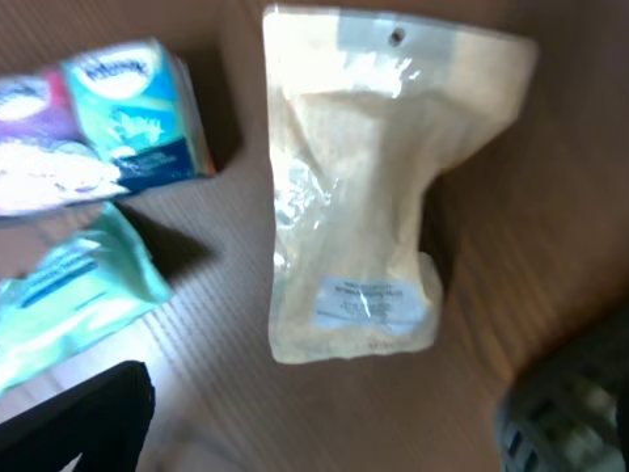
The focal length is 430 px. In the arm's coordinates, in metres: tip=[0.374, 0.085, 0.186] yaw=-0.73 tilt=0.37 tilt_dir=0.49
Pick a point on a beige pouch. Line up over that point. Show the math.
Beige pouch: at (397, 87)
Going straight down, the gripper lands at: (314, 256)
Error right in the picture ≈ 0.049 m
Error up in the picture ≈ 0.106 m
Picture right, in the arm's axes = (cos(yaw), sin(yaw)) = (cos(-0.73), sin(-0.73)) = (0.745, -0.667)
Picture up, in the arm's axes = (-sin(yaw), cos(yaw)) = (0.667, 0.745)
Move = error right × picture right + error up × picture up = 0.049 × (0.745, -0.667) + 0.106 × (0.667, 0.745) = (0.107, 0.046) m
Goal = tip + move = (0.374, 0.085) + (0.107, 0.046) = (0.481, 0.131) m
Length of the move = √(0.107² + 0.046²) = 0.116 m
Already lined up (within 0.02 m)? 0.116 ≥ 0.02, so no
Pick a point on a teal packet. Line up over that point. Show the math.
Teal packet: at (95, 283)
Going straight down, the gripper lands at: (314, 256)
Error right in the picture ≈ -0.122 m
Error up in the picture ≈ -0.010 m
Picture right, in the arm's axes = (cos(yaw), sin(yaw)) = (cos(-0.73), sin(-0.73)) = (0.745, -0.667)
Picture up, in the arm's axes = (-sin(yaw), cos(yaw)) = (0.667, 0.745)
Move = error right × picture right + error up × picture up = -0.122 × (0.745, -0.667) + (-0.010) × (0.667, 0.745) = (-0.098, 0.074) m
Goal = tip + move = (0.374, 0.085) + (-0.098, 0.074) = (0.276, 0.159) m
Length of the move = √((-0.098)² + 0.074²) = 0.123 m
Already lined up (within 0.02 m)? 0.123 ≥ 0.02, so no
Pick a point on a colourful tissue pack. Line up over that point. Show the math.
Colourful tissue pack: at (71, 133)
Going straight down, the gripper lands at: (314, 256)
Error right in the picture ≈ -0.126 m
Error up in the picture ≈ 0.070 m
Picture right, in the arm's axes = (cos(yaw), sin(yaw)) = (cos(-0.73), sin(-0.73)) = (0.745, -0.667)
Picture up, in the arm's axes = (-sin(yaw), cos(yaw)) = (0.667, 0.745)
Move = error right × picture right + error up × picture up = -0.126 × (0.745, -0.667) + 0.070 × (0.667, 0.745) = (-0.047, 0.136) m
Goal = tip + move = (0.374, 0.085) + (-0.047, 0.136) = (0.327, 0.221) m
Length of the move = √((-0.047)² + 0.136²) = 0.144 m
Already lined up (within 0.02 m)? 0.144 ≥ 0.02, so no
